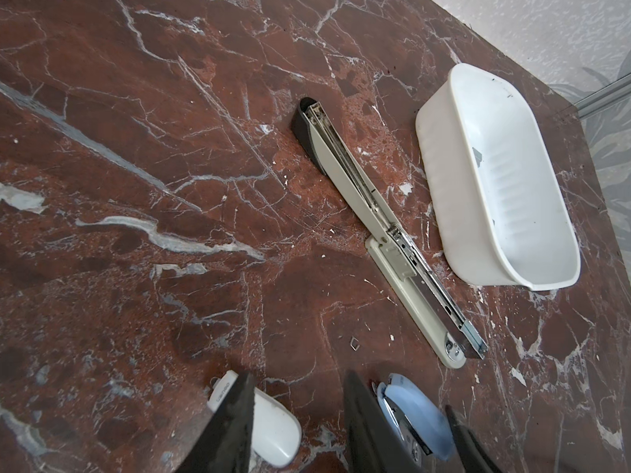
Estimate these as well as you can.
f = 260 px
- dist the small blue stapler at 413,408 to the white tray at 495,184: 0.325 meters
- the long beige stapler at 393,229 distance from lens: 0.258 meters
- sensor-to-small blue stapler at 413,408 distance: 0.208 meters
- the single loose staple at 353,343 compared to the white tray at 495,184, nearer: the single loose staple
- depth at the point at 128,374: 0.157 meters
